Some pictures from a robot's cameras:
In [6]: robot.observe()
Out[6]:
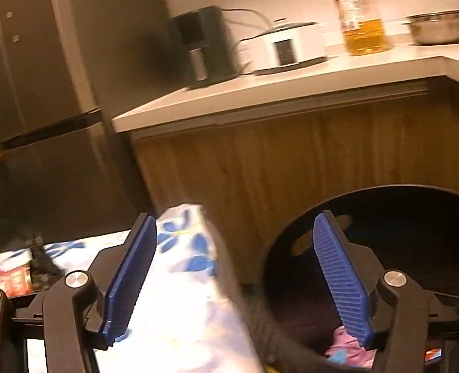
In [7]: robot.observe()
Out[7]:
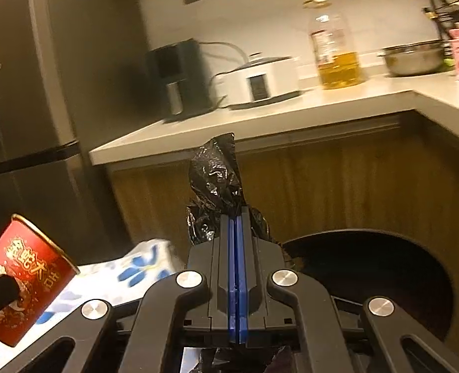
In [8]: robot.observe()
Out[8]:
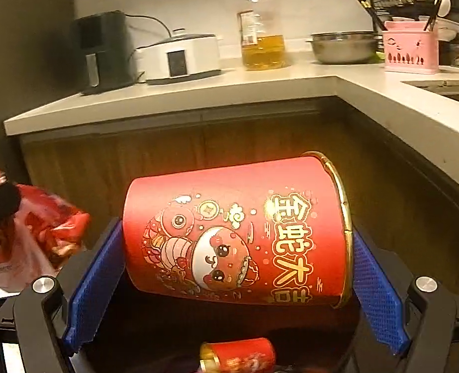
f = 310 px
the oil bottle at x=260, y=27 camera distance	0.923 meters
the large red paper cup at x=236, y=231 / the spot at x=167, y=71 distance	0.903 meters
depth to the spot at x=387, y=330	0.071 meters
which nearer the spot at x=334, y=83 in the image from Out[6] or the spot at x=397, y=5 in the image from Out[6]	the spot at x=334, y=83 in the image from Out[6]
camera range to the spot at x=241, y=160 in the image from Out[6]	0.870 meters
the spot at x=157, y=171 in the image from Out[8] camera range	0.809 meters
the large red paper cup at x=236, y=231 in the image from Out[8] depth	0.106 meters
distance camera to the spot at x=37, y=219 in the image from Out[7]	1.012 meters
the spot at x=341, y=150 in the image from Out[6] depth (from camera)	0.759 meters
